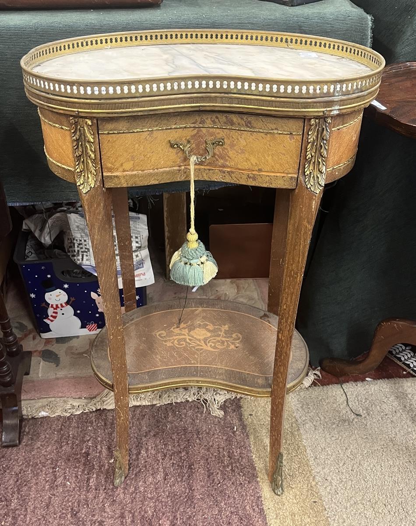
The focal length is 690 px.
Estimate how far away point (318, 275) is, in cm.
145.9
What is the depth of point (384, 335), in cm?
139.8
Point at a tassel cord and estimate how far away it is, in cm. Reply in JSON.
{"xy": [192, 191], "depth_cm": 99.1}
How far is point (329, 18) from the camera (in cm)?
126.5
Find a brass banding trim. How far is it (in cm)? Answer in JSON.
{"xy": [199, 84], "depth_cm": 90.3}
